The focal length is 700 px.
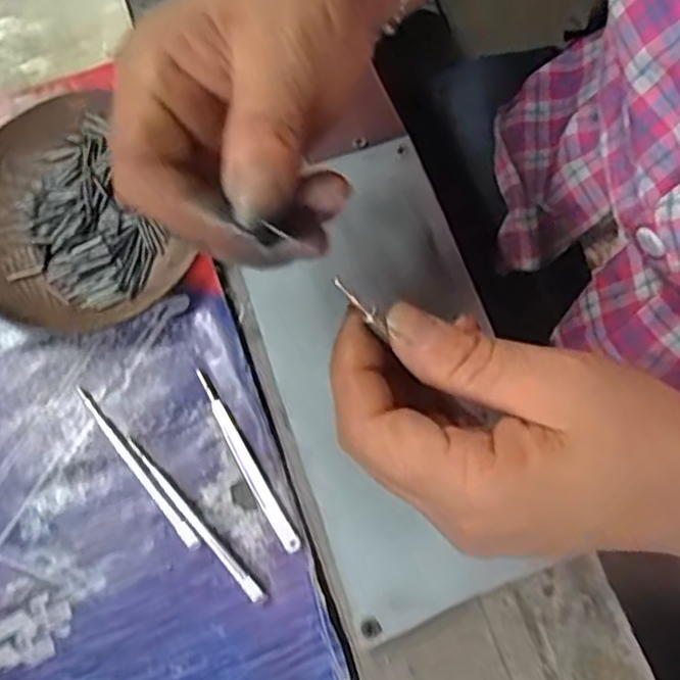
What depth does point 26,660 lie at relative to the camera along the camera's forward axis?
0.27 meters

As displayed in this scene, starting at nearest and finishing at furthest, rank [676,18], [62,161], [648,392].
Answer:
[648,392], [676,18], [62,161]

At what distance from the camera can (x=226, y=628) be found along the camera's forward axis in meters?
0.28

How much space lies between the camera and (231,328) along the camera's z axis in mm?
310

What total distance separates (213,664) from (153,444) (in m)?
0.09

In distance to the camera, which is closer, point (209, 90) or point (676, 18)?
point (209, 90)

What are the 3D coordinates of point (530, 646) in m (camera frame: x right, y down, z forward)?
(0.074, 0.119, 0.272)

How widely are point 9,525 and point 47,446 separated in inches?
1.35

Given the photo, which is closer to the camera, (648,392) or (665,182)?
(648,392)

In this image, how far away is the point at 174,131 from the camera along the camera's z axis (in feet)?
0.69

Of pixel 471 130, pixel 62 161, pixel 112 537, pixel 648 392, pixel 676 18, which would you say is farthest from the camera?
pixel 471 130

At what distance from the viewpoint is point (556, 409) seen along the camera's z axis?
0.20 m

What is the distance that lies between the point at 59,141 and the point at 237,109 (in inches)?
6.53

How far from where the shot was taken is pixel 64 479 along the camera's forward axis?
295 mm

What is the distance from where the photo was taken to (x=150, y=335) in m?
0.31

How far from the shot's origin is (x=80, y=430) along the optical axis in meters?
0.30

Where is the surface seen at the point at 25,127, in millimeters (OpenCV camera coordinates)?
(-148, -100, 331)

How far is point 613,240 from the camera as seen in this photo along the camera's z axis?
365 mm

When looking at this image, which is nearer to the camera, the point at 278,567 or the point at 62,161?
the point at 278,567

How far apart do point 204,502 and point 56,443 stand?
0.07m

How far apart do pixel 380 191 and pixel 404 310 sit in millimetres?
120

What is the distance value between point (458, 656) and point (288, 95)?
213 millimetres

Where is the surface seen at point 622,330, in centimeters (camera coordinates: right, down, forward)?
(13.9, -0.5, 34.5)
